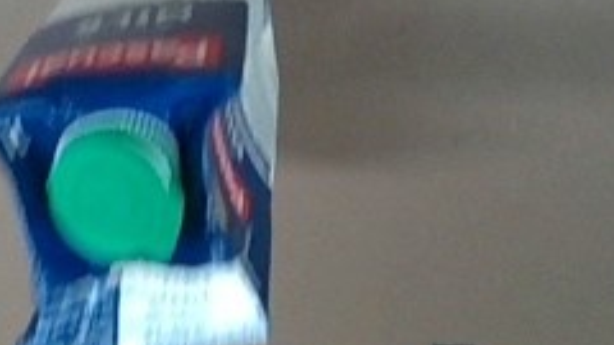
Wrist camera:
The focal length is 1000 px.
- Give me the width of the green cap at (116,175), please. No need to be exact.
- It's about 3 cm across.
